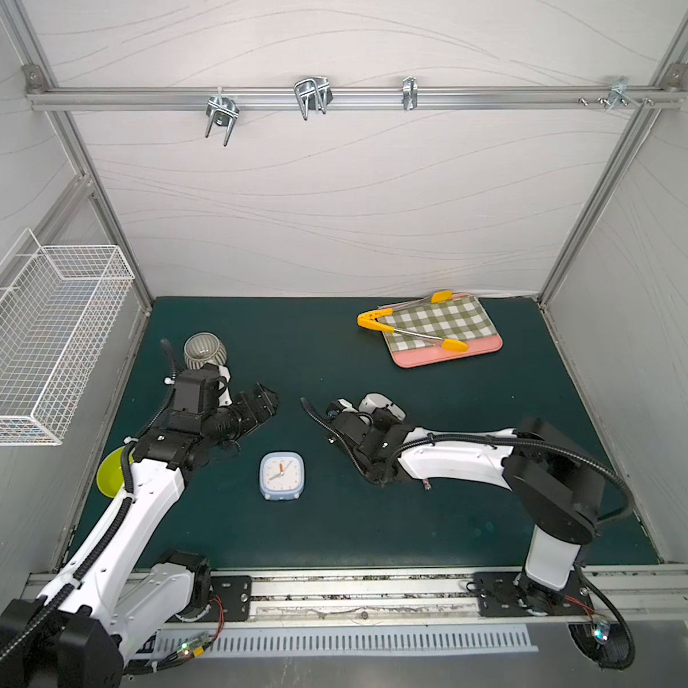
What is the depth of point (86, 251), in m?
0.774
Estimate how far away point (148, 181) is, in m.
0.988
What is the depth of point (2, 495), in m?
0.707
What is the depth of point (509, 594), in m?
0.753
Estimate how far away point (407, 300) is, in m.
1.167
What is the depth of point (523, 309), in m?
1.231
